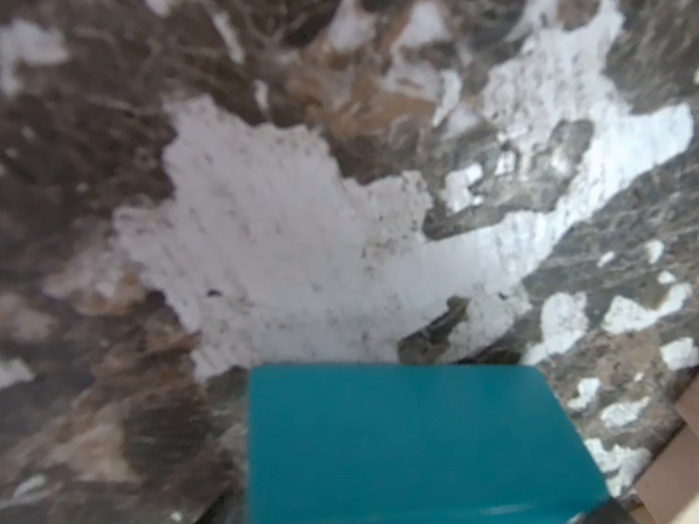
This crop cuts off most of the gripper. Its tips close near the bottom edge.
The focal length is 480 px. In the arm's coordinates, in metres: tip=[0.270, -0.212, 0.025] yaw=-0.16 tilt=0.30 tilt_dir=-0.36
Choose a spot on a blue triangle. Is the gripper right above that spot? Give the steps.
Blue triangle: at (406, 460)
Going straight down, the gripper lands at: (416, 521)
Gap right in the picture ≈ -0.005 m
Gap up in the picture ≈ 0.029 m
Picture right, in the arm's axes = (cos(yaw), sin(yaw)) = (cos(-0.16), sin(-0.16)) = (0.987, -0.159)
Picture up, in the arm's axes = (-sin(yaw), cos(yaw)) = (0.159, 0.987)
Move = gap right · picture right + gap up · picture up = -0.005 · (0.987, -0.159) + 0.029 · (0.159, 0.987) = (0.000, 0.029) m
Target = tip + move = (0.270, -0.212) + (0.000, 0.029) = (0.270, -0.183) m
Distance to move = √(0.000² + 0.029²) = 0.029 m
Lined up (within 0.02 m)? 0.029 ≥ 0.02, so no
